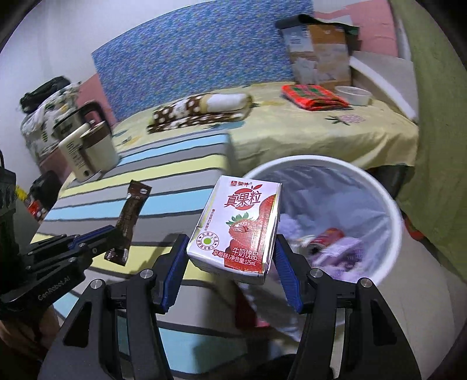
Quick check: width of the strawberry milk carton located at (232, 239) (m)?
0.049
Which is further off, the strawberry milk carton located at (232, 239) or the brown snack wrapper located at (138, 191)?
brown snack wrapper
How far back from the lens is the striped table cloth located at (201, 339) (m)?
0.125
